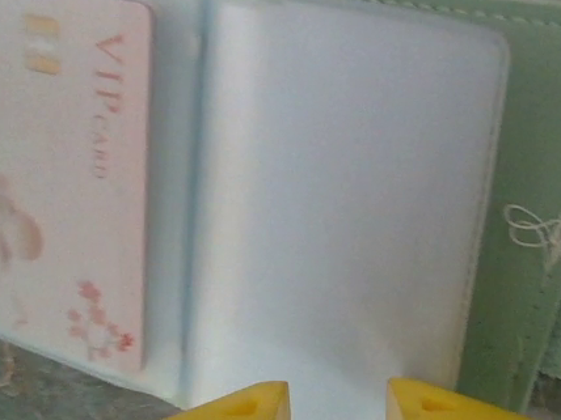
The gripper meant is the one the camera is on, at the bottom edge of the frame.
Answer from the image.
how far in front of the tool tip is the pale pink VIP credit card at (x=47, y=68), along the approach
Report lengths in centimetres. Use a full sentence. Only counting the approach direction, the pale pink VIP credit card at (x=47, y=68) is forward of the fingertip plane by 4.3cm.
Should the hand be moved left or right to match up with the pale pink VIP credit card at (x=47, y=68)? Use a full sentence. To grasp the pale pink VIP credit card at (x=47, y=68), the jaws have to slide left.
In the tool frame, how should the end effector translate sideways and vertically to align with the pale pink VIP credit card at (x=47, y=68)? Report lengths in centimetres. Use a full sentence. To line the gripper up with the pale pink VIP credit card at (x=47, y=68) in its own frame, it should move 6.2cm left and 5.2cm up.
